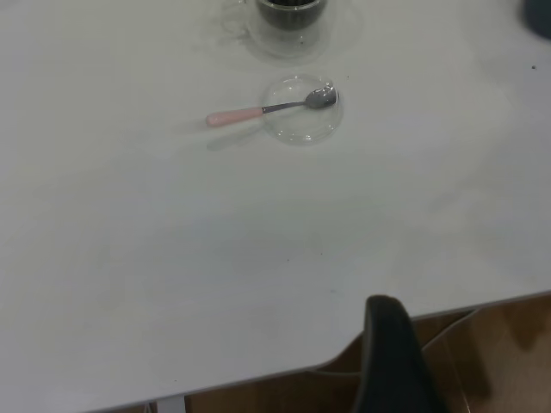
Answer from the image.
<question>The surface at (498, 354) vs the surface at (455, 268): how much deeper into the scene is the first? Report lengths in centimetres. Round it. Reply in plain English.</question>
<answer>Close to 71 centimeters.</answer>
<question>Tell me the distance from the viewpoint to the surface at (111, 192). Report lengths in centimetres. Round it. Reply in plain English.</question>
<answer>Roughly 52 centimeters.</answer>
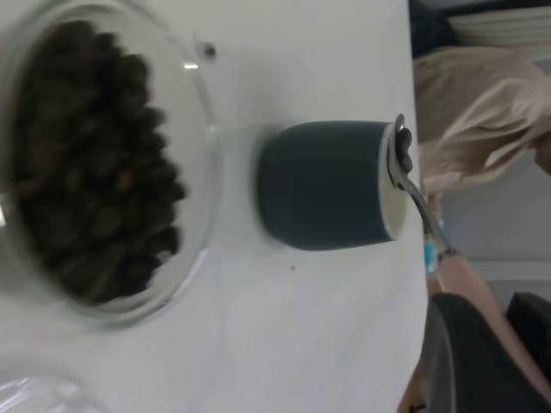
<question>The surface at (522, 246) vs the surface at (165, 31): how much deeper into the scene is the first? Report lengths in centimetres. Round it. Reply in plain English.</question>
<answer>Close to 121 centimeters.</answer>
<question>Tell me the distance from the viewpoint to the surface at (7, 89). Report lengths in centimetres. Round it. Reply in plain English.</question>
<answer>Roughly 11 centimeters.</answer>
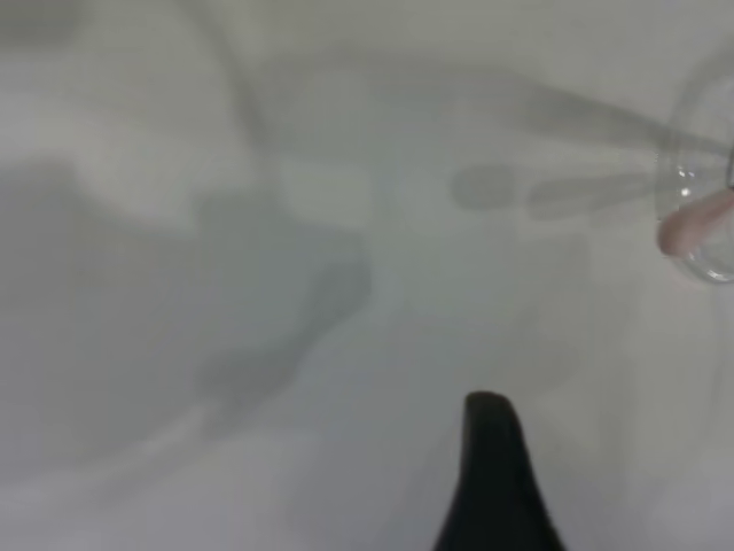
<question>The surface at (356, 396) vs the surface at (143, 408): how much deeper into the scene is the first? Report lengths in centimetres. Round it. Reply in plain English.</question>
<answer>Close to 4 centimeters.</answer>
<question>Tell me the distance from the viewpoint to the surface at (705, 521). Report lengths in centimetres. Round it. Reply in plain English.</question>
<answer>Roughly 35 centimeters.</answer>
